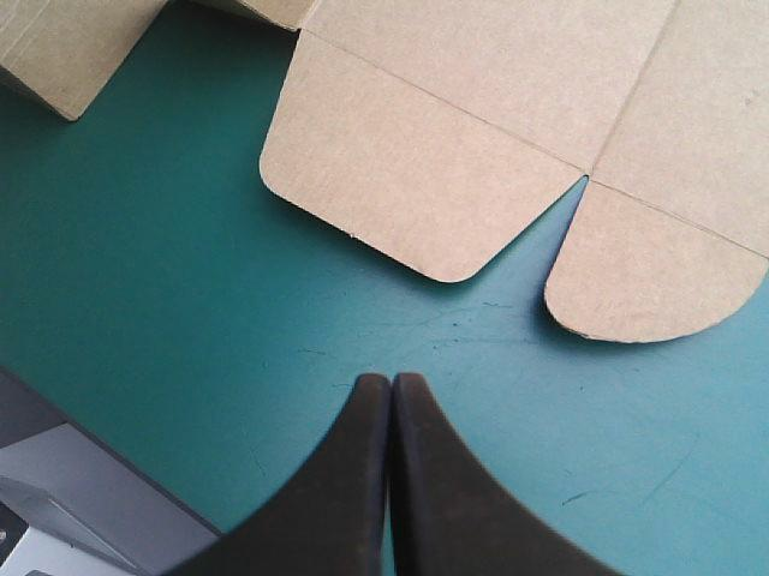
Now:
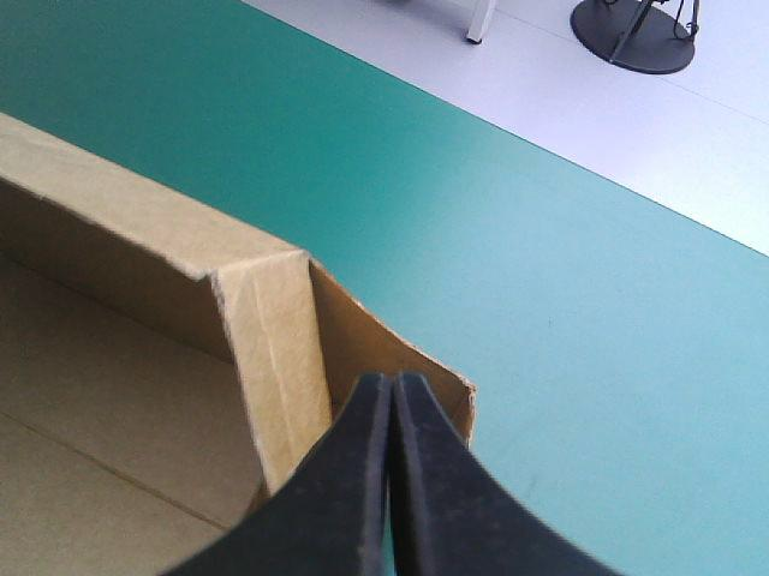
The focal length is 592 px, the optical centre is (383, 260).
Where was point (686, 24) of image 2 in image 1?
out of view
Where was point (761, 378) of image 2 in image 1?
out of view
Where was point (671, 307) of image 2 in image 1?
out of view
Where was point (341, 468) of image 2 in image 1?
on the gripper
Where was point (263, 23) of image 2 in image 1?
out of view
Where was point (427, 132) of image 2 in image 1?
out of view
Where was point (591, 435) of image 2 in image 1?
out of view
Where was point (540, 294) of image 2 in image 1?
out of view
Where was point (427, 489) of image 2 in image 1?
on the gripper
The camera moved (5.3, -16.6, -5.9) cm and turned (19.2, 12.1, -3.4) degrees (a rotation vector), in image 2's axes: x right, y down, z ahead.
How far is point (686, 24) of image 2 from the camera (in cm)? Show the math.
Same point in image 1: out of view, so can't triangulate
Estimated depth ≈ 209.3 cm
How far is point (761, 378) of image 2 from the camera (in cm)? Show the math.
Same point in image 1: out of view, so can't triangulate
Estimated depth ≈ 53.6 cm
